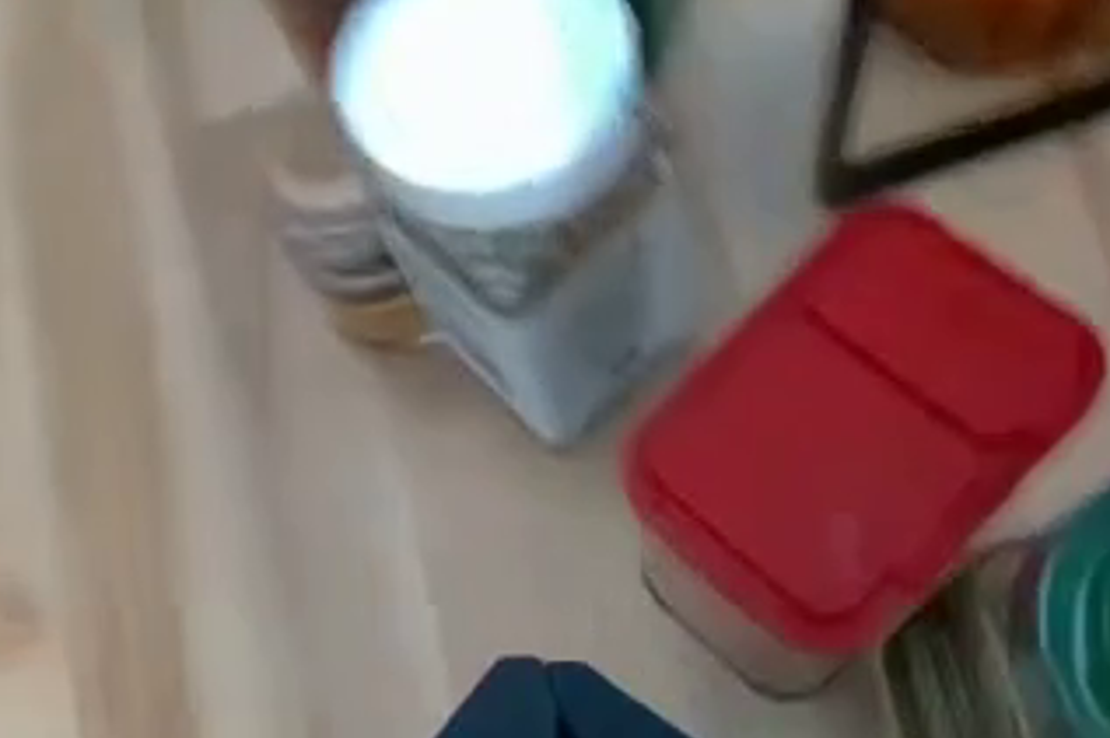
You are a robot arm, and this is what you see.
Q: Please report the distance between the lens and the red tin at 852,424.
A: I'd estimate 16.5 centimetres.
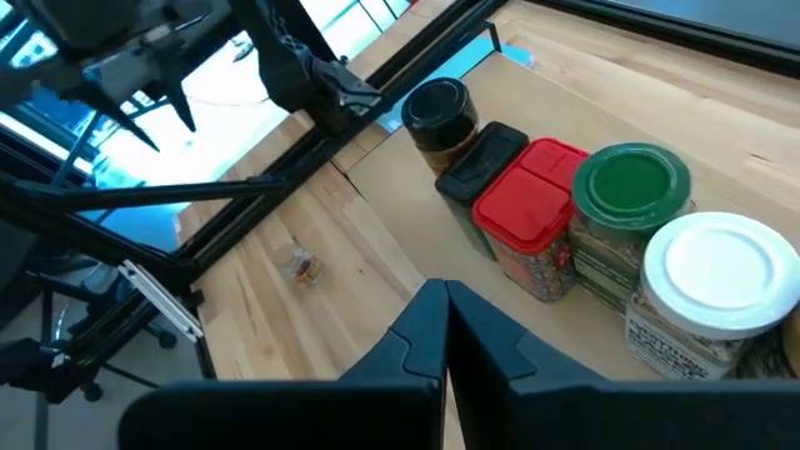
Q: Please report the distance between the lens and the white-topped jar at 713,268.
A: I'd estimate 14.3 centimetres.
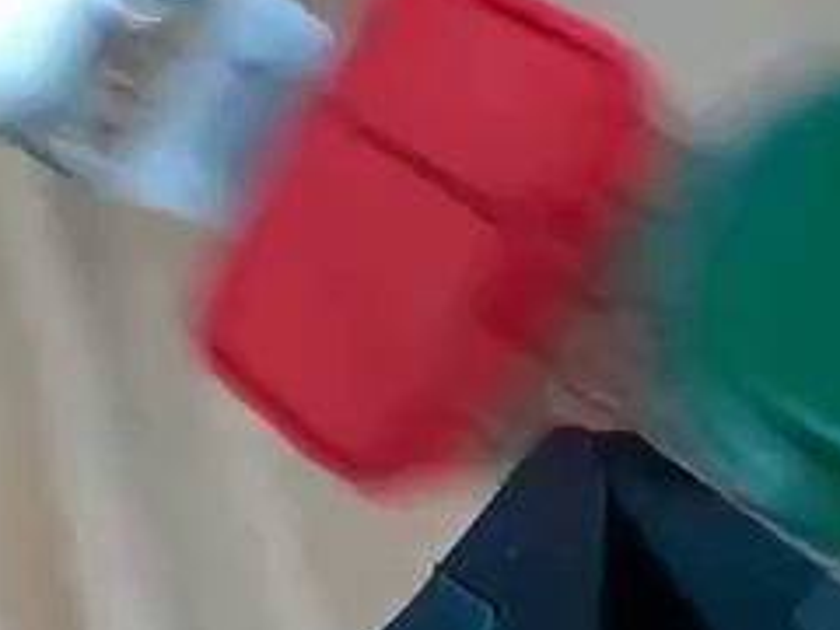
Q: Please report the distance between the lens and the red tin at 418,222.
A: I'd estimate 13.9 centimetres.
